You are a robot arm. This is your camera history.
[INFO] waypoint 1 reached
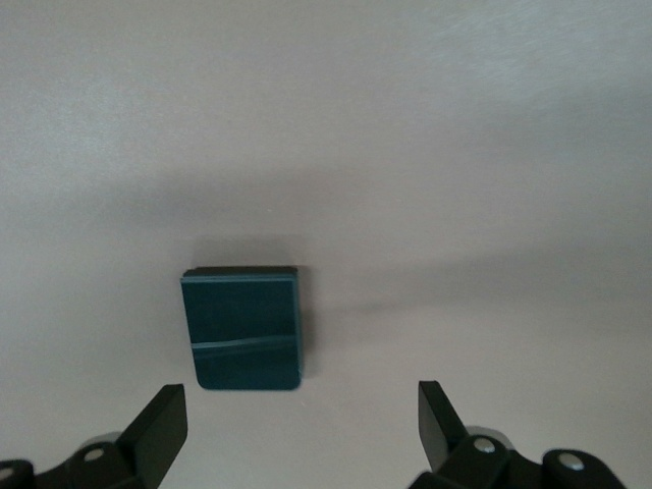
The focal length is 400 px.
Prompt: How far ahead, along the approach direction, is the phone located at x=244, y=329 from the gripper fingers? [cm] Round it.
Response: 8 cm.

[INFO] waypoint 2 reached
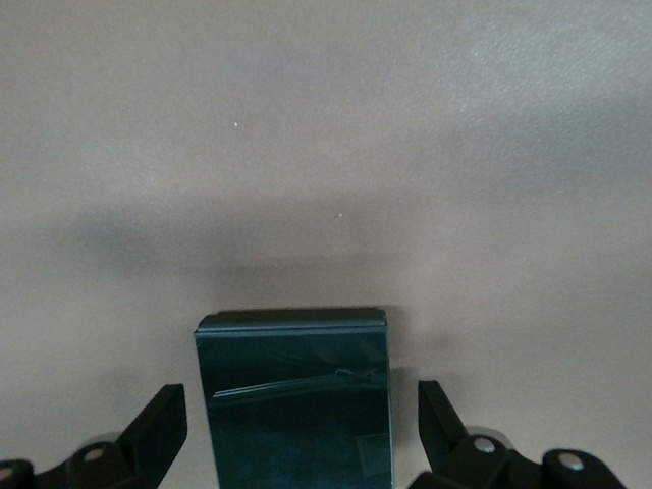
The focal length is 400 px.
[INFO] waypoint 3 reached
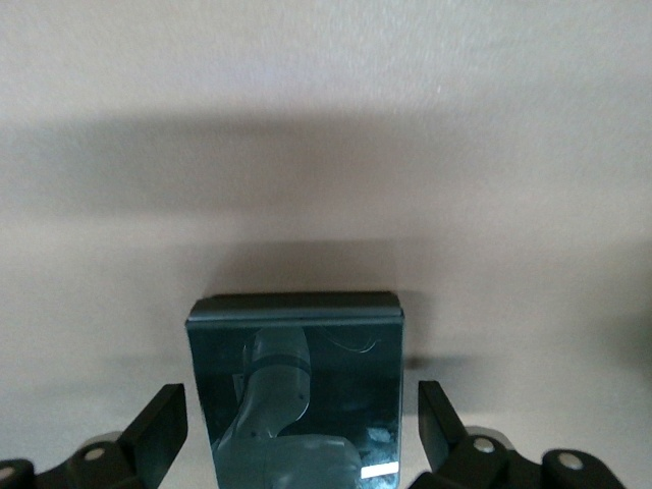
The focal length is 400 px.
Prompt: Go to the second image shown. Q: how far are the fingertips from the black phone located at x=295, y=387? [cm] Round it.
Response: Estimated at 3 cm.

